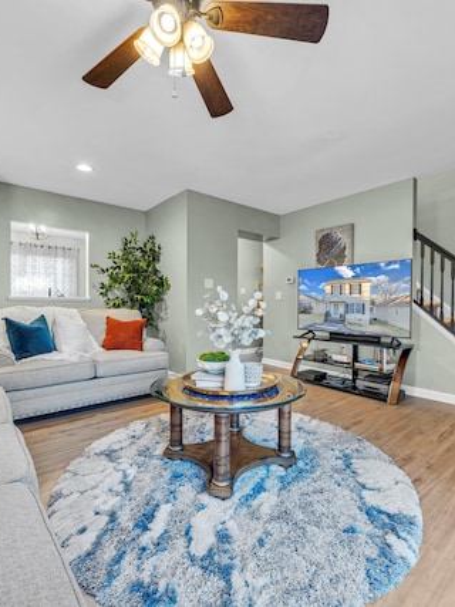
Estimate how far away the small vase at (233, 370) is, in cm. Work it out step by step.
Opposite edges: (234, 349), (234, 391)
True size ≈ 23.5 cm
Size in the image = 391 - 349 = 42 px
Focal length ≈ 330 px
Depth = focal length * true size / size in the image = 330 * 23.5 / 42 = 184.6 cm
